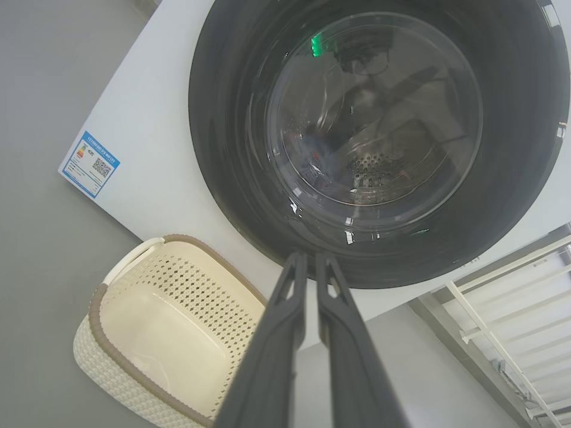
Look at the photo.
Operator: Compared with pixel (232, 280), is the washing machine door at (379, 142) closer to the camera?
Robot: Yep
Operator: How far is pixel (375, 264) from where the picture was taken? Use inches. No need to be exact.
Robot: 18 in
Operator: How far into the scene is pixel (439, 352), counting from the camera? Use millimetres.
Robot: 1441 mm
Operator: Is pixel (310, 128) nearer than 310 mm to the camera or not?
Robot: Nope
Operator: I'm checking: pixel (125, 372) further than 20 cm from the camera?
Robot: Yep
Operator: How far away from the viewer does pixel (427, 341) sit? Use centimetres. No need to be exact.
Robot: 140 cm
